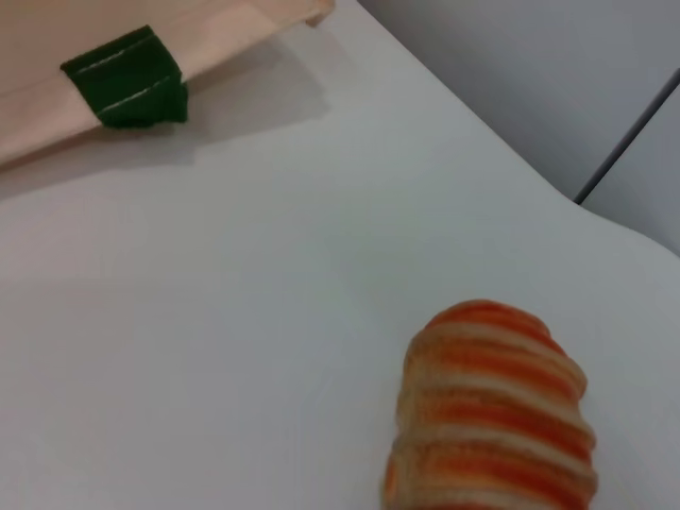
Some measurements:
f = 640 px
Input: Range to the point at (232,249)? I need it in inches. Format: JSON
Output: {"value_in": 9.9}
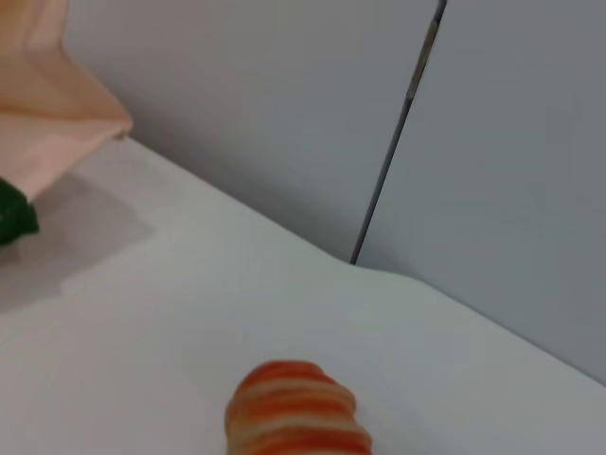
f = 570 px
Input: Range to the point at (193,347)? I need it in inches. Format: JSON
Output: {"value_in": 11.9}
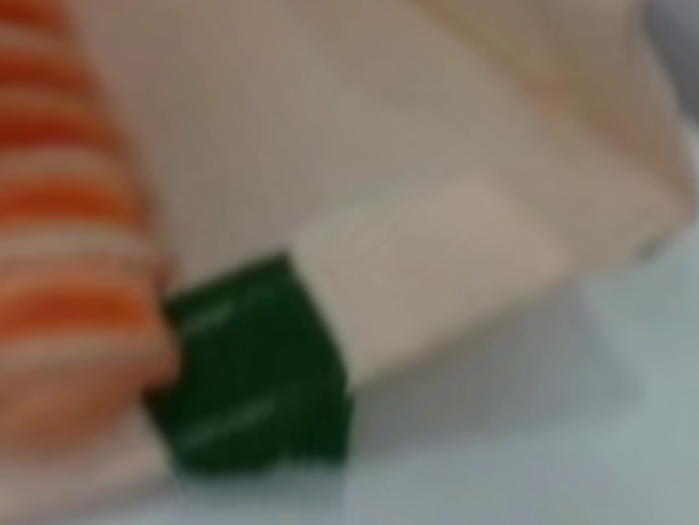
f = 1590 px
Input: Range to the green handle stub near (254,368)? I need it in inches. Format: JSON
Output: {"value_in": 11.7}
